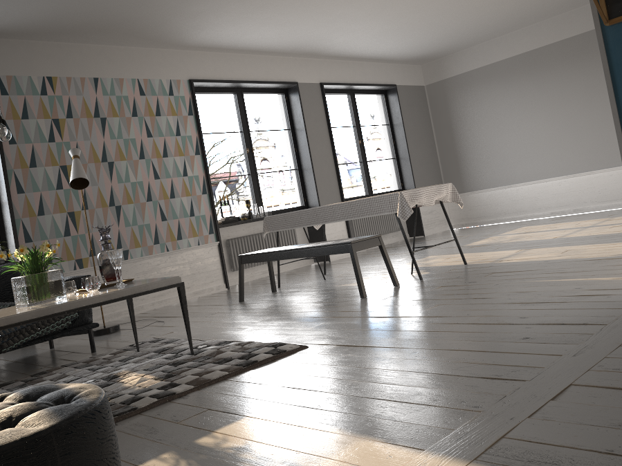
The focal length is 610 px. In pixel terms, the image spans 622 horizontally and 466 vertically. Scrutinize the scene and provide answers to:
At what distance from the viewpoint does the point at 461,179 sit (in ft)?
35.0

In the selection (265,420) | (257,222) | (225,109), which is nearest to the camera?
(265,420)

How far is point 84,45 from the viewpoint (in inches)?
259

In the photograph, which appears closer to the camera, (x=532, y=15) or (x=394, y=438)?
(x=394, y=438)

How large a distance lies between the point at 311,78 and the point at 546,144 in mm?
3823

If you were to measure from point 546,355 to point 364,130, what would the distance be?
5558 cm

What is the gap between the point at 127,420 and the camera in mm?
2724

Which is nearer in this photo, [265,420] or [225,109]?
[265,420]

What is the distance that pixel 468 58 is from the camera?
10172 millimetres

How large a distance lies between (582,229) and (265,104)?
43861 mm

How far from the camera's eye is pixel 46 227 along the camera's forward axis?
20.2 feet

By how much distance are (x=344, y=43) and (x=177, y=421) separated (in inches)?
271

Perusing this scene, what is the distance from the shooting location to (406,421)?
2.10m

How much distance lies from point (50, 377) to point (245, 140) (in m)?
4.85

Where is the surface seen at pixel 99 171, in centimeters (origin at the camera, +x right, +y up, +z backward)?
(-227, 67, -657)

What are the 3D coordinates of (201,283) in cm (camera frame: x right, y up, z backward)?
(-129, -59, -731)

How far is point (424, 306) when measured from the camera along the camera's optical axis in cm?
408

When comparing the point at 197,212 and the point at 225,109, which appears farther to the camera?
the point at 225,109

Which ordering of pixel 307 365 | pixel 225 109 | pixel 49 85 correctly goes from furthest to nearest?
pixel 225 109, pixel 49 85, pixel 307 365

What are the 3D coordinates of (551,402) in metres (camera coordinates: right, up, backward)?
(0.78, -0.55, -2.03)

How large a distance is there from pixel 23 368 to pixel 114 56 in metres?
3.72

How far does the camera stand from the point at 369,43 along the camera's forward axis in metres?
8.71

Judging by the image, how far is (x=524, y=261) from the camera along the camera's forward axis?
5.32m
